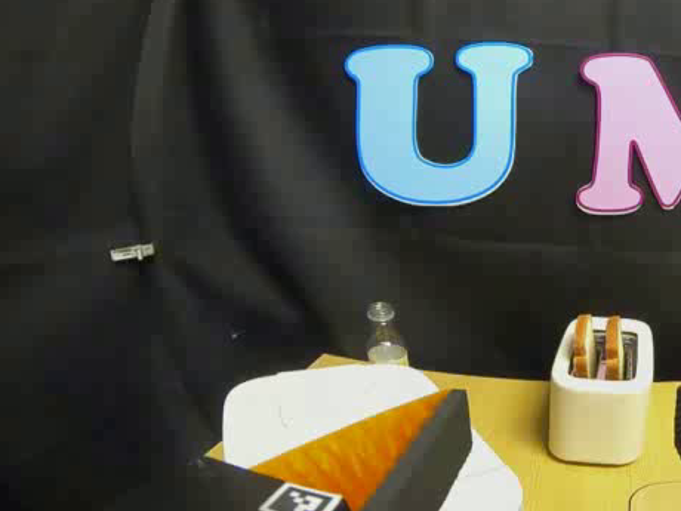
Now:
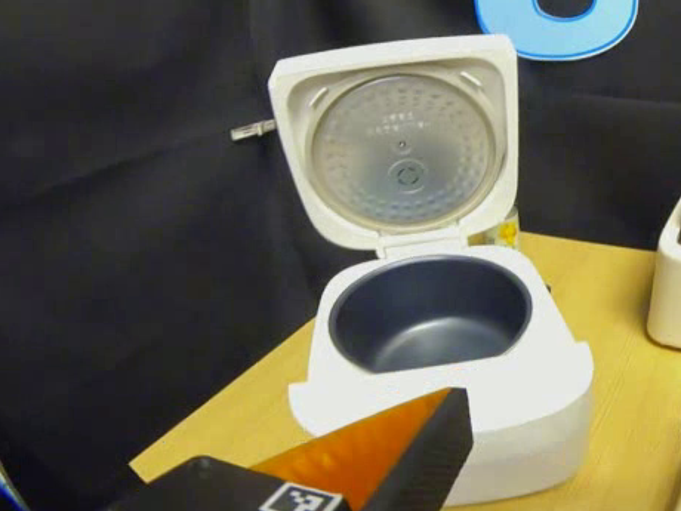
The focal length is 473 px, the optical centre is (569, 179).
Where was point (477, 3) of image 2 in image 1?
[359, 145]
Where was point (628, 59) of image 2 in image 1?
[505, 203]
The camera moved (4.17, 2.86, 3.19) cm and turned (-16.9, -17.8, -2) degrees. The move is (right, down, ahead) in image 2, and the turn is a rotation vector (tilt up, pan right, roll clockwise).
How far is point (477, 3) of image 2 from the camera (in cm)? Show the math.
In image 1: (359, 145)
Lens distortion: too large to triangulate
Depth by eye ~ 76.1 cm
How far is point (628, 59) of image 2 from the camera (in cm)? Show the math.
In image 1: (505, 203)
Lens distortion: too large to triangulate
Depth by eye ~ 72.9 cm
